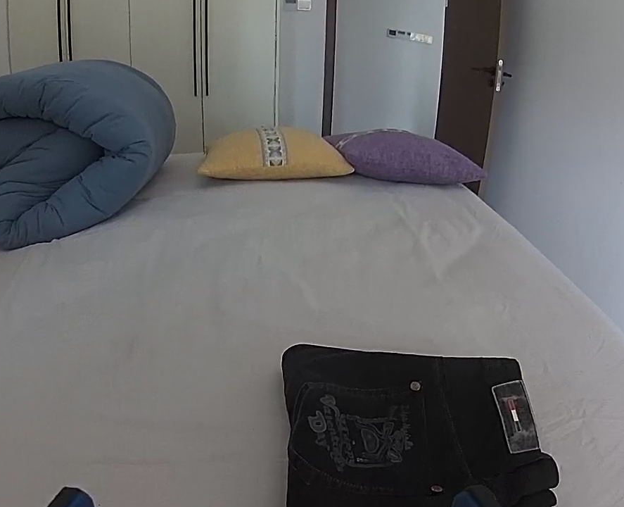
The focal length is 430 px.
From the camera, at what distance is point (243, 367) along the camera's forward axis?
545 millimetres

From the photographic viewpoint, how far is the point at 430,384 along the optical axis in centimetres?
45.7

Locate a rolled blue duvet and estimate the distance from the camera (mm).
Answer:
(60,150), 988 mm

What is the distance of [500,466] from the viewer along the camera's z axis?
35.0 cm

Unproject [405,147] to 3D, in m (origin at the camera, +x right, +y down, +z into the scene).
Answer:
(0.308, -0.358, 1.386)

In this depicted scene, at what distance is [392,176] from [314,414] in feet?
3.500

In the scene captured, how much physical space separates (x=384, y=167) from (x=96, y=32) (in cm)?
229.2

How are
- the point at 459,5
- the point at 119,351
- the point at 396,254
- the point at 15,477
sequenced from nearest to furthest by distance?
the point at 15,477 < the point at 119,351 < the point at 396,254 < the point at 459,5

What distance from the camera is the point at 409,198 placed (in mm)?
1265

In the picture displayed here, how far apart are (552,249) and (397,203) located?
139.0 centimetres

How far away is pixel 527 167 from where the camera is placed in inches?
89.77

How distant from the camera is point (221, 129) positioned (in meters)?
2.833

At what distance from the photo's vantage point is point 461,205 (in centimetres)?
124.6

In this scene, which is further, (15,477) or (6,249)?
(6,249)

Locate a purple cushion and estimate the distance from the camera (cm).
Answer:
(405, 160), 136.7 cm

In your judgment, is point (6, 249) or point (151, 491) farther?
point (6, 249)

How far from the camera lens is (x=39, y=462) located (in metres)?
0.365

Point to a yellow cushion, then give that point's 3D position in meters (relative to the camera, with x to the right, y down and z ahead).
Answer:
[275,157], at (-0.107, -0.301, 1.322)

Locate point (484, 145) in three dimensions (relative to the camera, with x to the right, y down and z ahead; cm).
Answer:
(107.0, -71.8, 252.1)

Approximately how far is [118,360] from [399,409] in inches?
14.96

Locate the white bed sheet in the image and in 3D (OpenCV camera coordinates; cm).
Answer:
(131, 368), at (-24.3, 14.8, 53.0)
